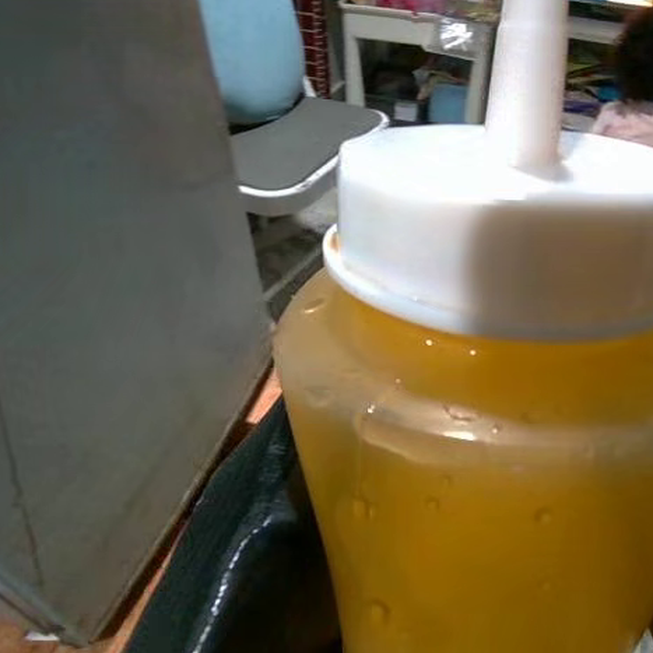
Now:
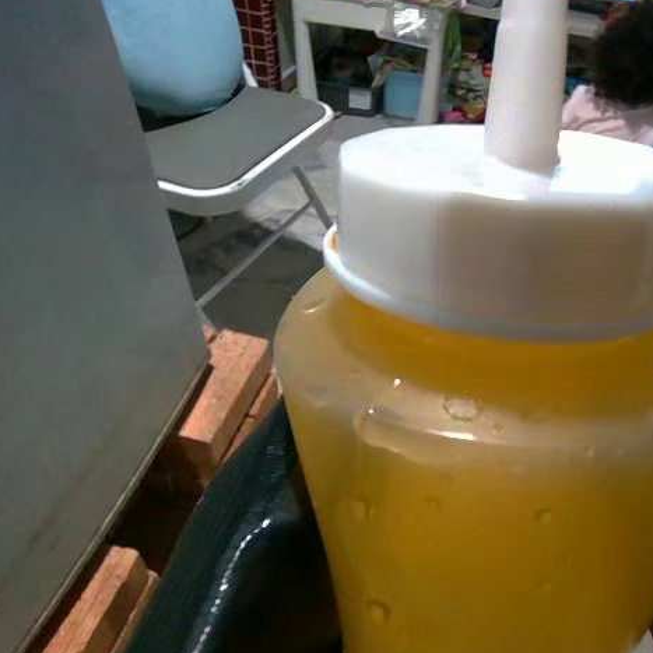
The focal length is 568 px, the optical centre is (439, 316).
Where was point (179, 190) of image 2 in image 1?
[249, 192]
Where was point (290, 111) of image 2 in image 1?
[348, 119]
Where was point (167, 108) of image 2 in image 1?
[235, 117]
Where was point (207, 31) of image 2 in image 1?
[272, 45]
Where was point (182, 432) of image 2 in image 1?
[249, 419]
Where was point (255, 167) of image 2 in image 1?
[318, 169]
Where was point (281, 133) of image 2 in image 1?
[341, 139]
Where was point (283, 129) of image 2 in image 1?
[342, 135]
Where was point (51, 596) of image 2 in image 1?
[138, 562]
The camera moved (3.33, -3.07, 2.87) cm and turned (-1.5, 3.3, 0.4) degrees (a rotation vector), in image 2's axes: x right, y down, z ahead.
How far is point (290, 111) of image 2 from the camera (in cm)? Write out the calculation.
In image 1: (348, 119)
Lens distortion: small
Corrected for the turn = (348, 119) rotated by (1.5, -3.3, -0.4) degrees = (312, 101)
Disparity in x = 312 - 290 = 22 px
Pixels from centre = 312 - 439 = -127 px
Depth = (focal length · move right - pixels from centre · move ahead) / disparity = (568 · 3.33 - (-127) · 2.87) / 22 = (1891.44 - (-364.49)) / 22 = 2255.93 / 22 = 102.5 cm
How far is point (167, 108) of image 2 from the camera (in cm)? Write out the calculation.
In image 1: (235, 117)
Lens distortion: small
Corrected for the turn = (235, 117) rotated by (1.5, -3.3, -0.4) degrees = (194, 97)
Disparity in x = 194 - 167 = 27 px
Pixels from centre = 194 - 439 = -245 px
Depth = (focal length · move right - pixels from centre · move ahead) / disparity = (568 · 3.33 - (-245) · 2.87) / 27 = (1891.44 - (-703.15)) / 27 = 2594.59 / 27 = 96.1 cm
